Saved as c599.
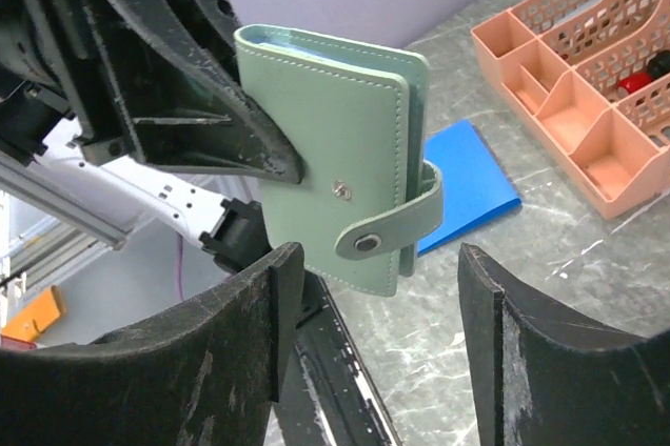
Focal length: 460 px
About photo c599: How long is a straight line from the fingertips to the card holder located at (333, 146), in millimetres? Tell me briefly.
The Euclidean distance from the gripper fingertips to the card holder located at (333, 146) is 47mm.
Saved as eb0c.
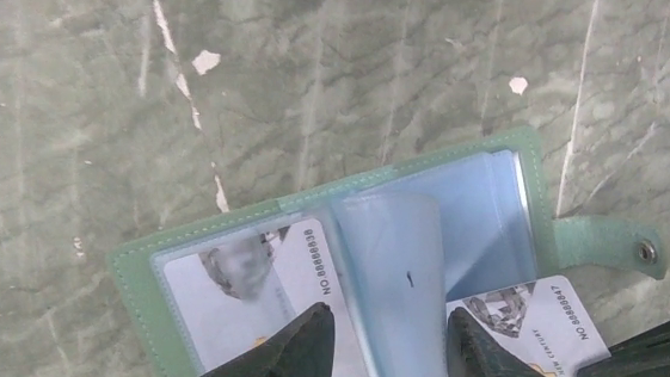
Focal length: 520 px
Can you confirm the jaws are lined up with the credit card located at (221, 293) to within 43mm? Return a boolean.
false
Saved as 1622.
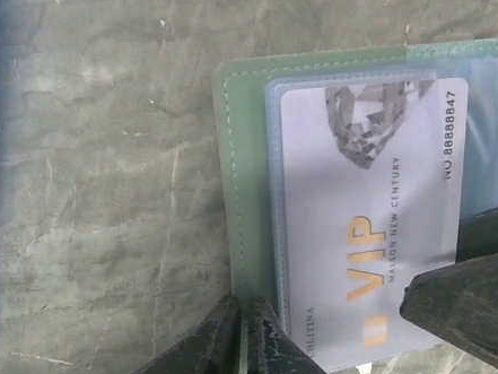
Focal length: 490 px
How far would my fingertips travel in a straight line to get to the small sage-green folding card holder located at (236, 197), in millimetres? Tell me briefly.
The small sage-green folding card holder located at (236, 197) sits 33mm from the gripper's fingertips.
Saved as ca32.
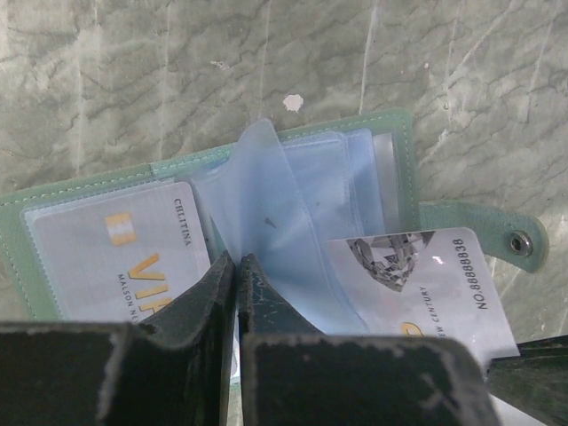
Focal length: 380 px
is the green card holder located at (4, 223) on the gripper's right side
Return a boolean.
false
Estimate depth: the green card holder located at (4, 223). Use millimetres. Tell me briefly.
Along the camera's viewing axis, the green card holder located at (4, 223) is 139mm out.
